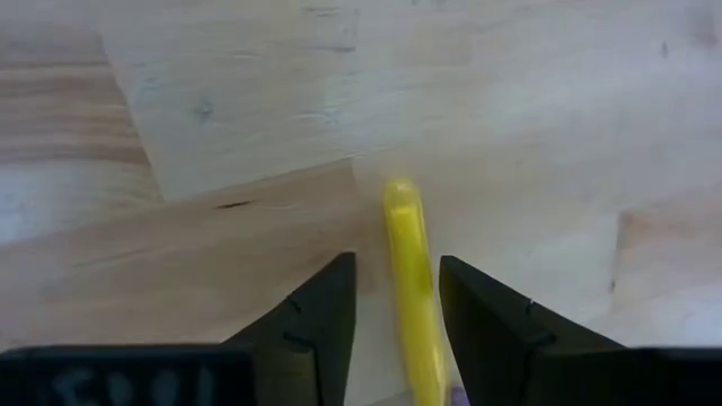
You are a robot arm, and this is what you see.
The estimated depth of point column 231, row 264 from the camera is 10 cm.
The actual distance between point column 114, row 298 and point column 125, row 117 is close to 5 cm.
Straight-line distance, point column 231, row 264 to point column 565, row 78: 11 cm.
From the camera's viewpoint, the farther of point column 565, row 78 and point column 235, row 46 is point column 565, row 78.
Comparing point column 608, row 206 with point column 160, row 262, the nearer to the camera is point column 160, row 262.
